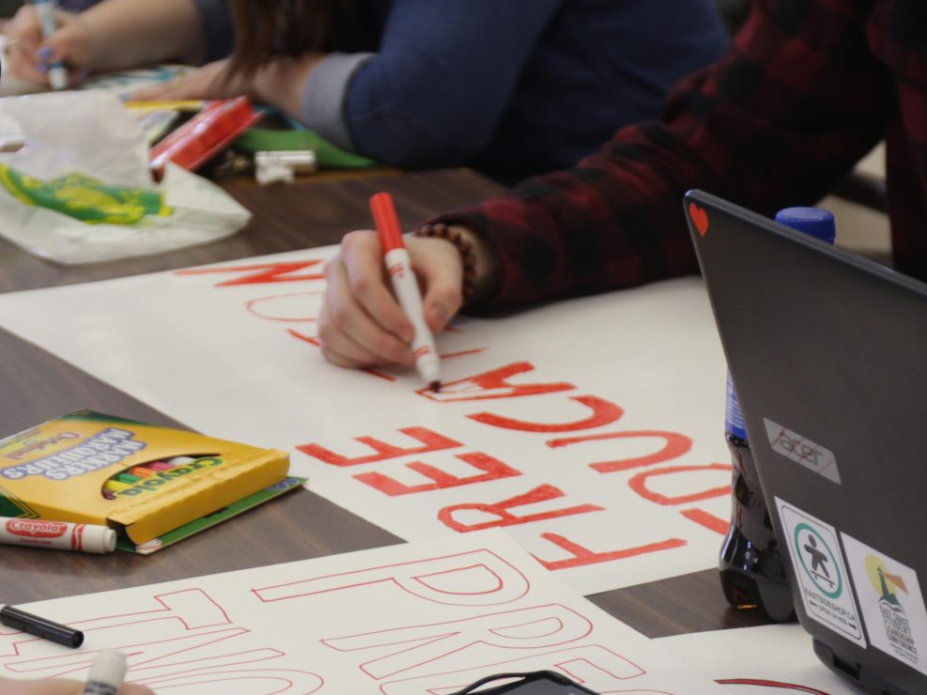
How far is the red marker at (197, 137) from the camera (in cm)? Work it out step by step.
Edge pixels: (152, 175), (250, 100)
Real size parallel to the image plane ≈ 12.0 cm
Size in pixels = √((250 − 152)² + (175 − 100)²) = 123 px
Focal length ≈ 2070 px
Depth = focal length × real size ÷ size in pixels = 2070 × 12.0 ÷ 123 = 202.0 cm
